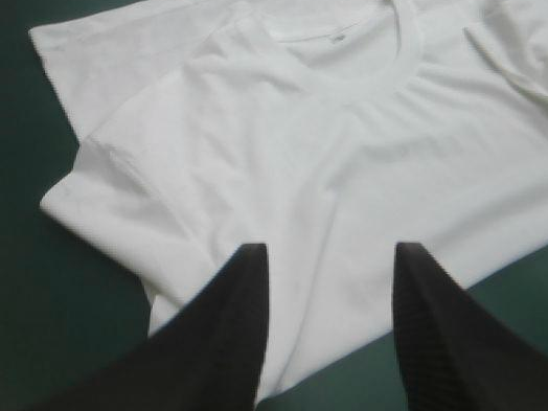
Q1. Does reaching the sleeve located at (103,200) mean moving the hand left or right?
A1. Left

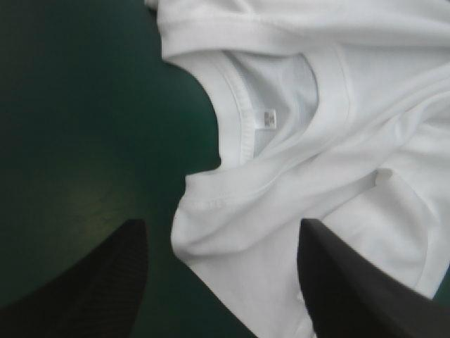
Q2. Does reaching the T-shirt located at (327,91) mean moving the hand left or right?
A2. Right

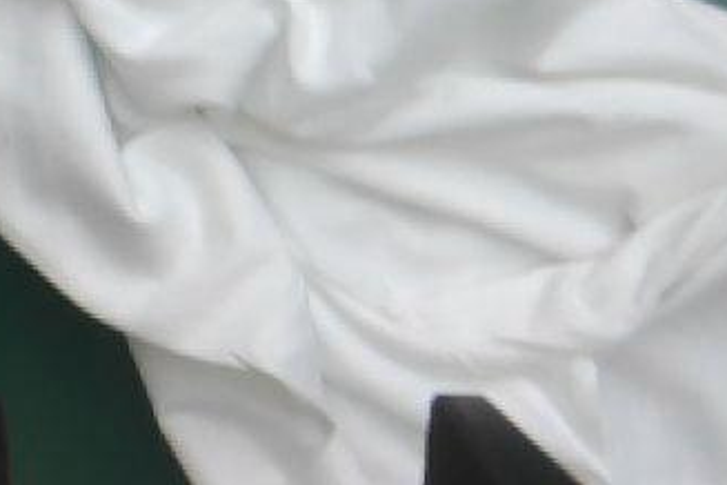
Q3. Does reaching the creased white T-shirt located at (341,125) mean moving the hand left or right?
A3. Right

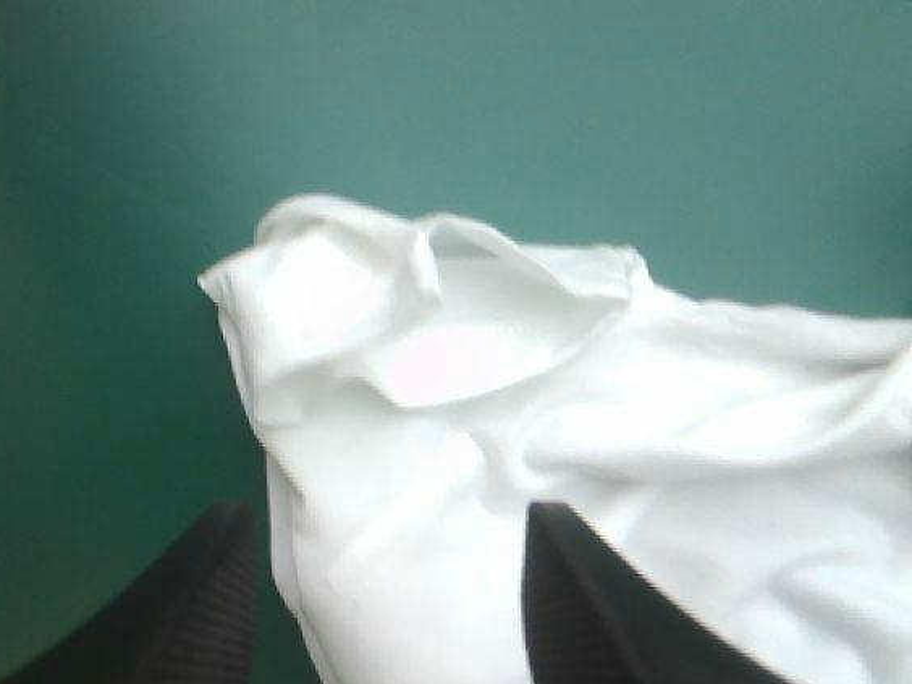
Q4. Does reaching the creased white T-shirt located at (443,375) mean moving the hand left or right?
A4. Right

